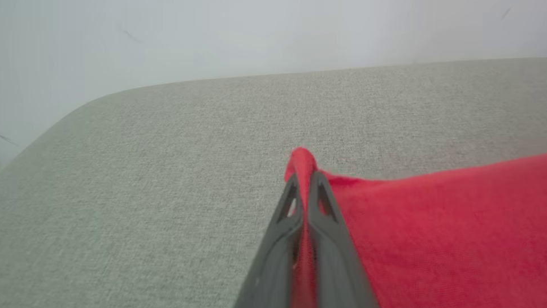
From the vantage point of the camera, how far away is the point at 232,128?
0.776 feet

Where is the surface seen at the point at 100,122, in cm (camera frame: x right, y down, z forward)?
(-17.9, -3.2, 30.4)

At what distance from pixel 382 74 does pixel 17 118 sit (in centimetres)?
79.5

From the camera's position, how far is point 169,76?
1.766 feet

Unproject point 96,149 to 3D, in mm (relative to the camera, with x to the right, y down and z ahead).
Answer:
(-155, -4, 256)

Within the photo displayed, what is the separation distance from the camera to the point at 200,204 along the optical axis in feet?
0.572

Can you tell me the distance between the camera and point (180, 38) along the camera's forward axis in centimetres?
49.0

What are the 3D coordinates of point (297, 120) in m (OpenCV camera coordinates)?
(0.020, -0.028, 0.229)

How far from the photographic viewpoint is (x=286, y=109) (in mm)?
244

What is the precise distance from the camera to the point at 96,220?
0.608 ft

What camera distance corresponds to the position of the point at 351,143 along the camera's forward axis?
7.58 inches

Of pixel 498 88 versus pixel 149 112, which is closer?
pixel 498 88

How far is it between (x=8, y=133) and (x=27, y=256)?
2.355 feet

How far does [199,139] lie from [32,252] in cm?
12.9

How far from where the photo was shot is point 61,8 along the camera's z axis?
0.492 meters

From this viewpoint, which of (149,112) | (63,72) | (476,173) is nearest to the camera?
(476,173)

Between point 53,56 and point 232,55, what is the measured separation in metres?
0.345

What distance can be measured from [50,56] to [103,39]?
13.0 centimetres

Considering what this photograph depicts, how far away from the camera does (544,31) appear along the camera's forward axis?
37.5 cm

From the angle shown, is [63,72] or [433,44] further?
[63,72]

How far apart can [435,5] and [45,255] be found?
0.515m

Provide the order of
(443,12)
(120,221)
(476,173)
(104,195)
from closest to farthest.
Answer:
(476,173) < (120,221) < (104,195) < (443,12)

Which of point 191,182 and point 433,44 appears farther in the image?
point 433,44
